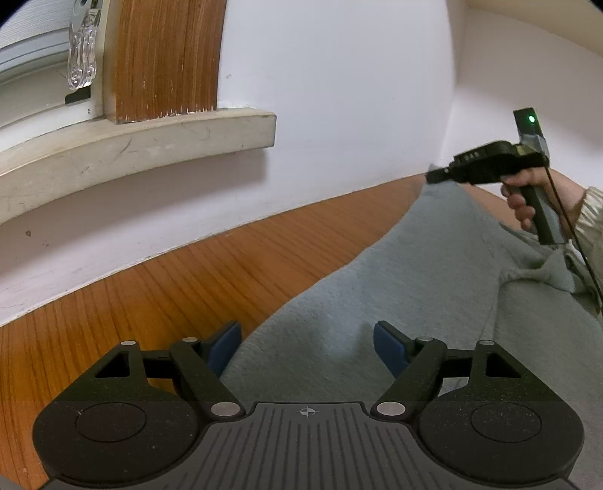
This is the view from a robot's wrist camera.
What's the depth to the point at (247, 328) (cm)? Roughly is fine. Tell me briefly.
The point at (247, 328) sits about 17 cm away.

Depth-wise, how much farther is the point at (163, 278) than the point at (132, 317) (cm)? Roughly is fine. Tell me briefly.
4 cm behind.

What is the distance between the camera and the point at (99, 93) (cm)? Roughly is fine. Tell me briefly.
Around 18 cm.

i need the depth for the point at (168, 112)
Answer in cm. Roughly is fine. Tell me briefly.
Close to 16 cm.

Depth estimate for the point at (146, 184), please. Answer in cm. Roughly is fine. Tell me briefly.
I'd say 18 cm.

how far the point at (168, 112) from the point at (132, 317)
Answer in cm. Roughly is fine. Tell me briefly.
Estimated: 14 cm.

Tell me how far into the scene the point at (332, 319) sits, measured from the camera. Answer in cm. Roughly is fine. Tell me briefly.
Depth: 16 cm.

